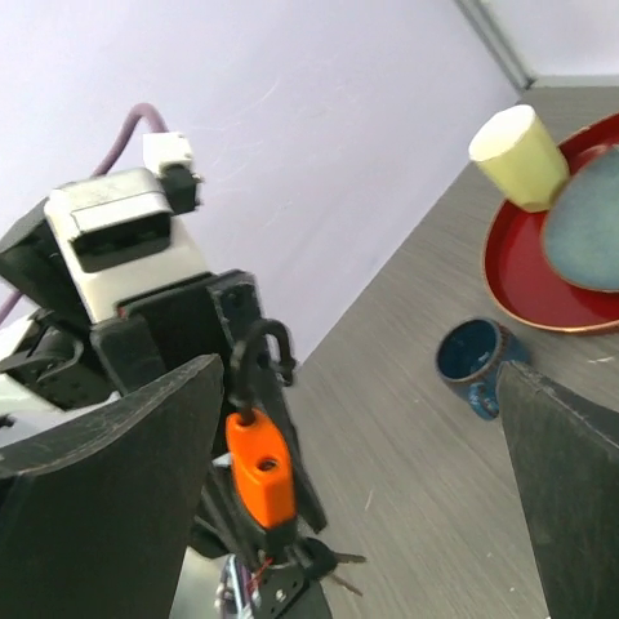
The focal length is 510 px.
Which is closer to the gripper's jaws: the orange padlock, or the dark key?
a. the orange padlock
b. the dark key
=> a
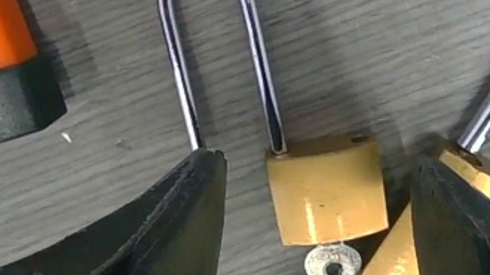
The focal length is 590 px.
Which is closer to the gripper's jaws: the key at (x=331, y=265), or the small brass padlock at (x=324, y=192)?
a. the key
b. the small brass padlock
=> b
